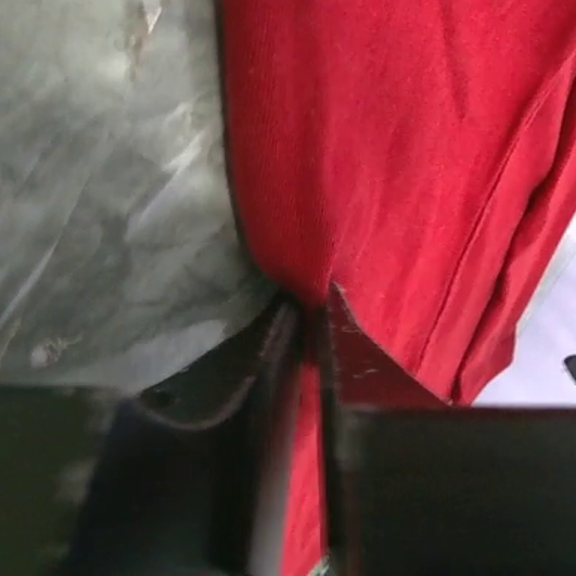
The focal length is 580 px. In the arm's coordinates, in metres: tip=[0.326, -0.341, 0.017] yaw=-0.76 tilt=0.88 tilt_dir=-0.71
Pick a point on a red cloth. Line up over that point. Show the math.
Red cloth: pixel (445, 29)
Where the gripper would land: (301, 287)
Offset right in the image: about 0.049 m
Offset up in the image: about 0.053 m
Image right, in the arm's axes = (cos(yaw), sin(yaw)) = (cos(-0.76), sin(-0.76)) = (0.725, -0.689)
Image up, in the arm's axes = (-sin(yaw), cos(yaw)) = (0.689, 0.725)
Move = offset right * image right + offset up * image up = 0.049 * (0.725, -0.689) + 0.053 * (0.689, 0.725) = (0.072, 0.005) m
Target = tip + move = (0.326, -0.341) + (0.072, 0.005) = (0.398, -0.336) m
Length of the move = sqrt(0.072^2 + 0.005^2) = 0.072 m
Already lined up (within 0.02 m)? 0.072 >= 0.02, so no
